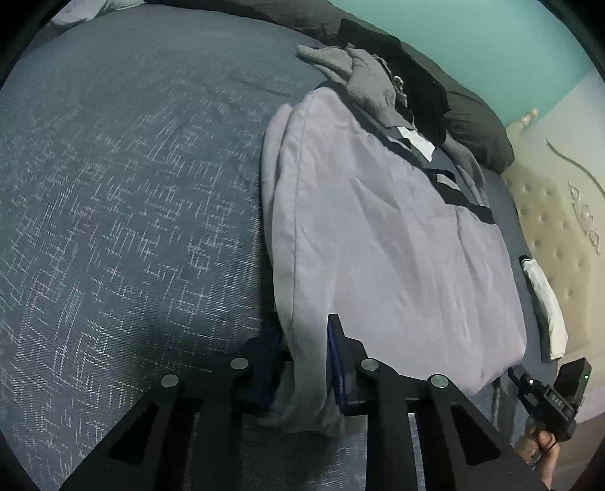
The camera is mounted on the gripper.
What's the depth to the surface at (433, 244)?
19.8 centimetres
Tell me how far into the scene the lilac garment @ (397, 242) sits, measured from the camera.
17.1 centimetres
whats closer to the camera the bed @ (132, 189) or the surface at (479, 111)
the bed @ (132, 189)
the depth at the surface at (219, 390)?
6.2 centimetres
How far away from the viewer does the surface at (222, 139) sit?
16.3 centimetres
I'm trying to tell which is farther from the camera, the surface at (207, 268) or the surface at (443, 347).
the surface at (443, 347)
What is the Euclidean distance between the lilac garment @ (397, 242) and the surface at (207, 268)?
13.6 centimetres
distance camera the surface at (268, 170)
15.4 centimetres
